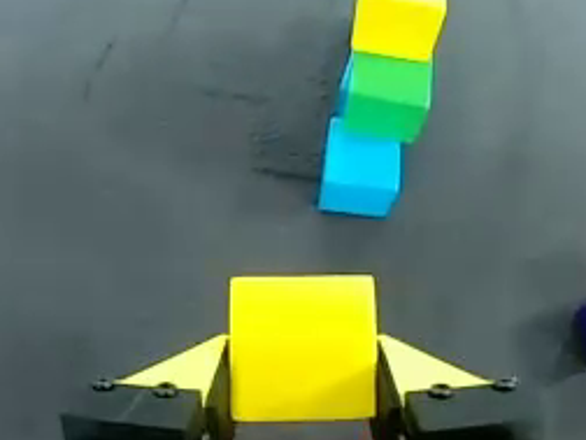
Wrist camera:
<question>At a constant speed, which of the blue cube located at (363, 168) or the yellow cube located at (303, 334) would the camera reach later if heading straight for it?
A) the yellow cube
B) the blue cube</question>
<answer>B</answer>
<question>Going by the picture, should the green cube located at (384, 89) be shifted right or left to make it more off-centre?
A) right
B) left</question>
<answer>A</answer>
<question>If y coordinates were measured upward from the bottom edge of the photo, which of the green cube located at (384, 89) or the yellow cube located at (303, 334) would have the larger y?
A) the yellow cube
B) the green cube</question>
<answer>B</answer>
